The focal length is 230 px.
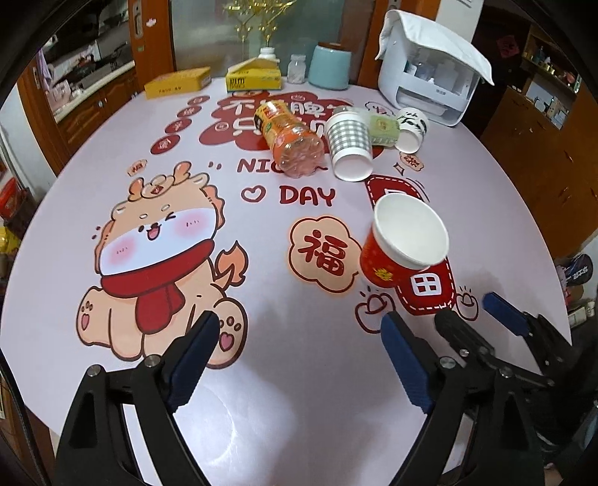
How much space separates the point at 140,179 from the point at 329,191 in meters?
0.276

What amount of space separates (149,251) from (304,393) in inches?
8.37

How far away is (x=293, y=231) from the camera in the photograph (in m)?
0.247

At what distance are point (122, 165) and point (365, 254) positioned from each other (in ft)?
1.330

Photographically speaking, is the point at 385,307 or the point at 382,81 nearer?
the point at 385,307

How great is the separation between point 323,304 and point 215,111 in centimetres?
43.2

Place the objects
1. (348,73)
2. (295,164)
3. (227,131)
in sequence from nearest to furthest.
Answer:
1. (295,164)
2. (227,131)
3. (348,73)

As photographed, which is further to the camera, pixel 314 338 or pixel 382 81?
pixel 382 81

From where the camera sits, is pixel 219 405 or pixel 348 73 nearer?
pixel 219 405

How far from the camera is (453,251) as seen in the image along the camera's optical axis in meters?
0.260

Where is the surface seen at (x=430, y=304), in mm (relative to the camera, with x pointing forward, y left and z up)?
(218, -146, -55)

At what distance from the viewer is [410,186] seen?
315 mm

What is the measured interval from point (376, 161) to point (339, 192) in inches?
4.52

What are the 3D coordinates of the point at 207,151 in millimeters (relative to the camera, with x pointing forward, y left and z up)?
(310, 139, 157)

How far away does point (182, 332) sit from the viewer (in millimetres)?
180

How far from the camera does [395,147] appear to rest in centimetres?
36.5

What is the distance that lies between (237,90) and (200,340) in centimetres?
57.1

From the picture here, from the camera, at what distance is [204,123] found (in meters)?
0.358

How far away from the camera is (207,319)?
0.105 metres

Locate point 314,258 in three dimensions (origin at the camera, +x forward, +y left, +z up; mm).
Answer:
(233, -17, -5)

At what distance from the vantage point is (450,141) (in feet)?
1.486

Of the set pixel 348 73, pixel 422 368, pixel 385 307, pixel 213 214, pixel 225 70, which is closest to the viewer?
pixel 422 368

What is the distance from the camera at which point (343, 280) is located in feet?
0.734
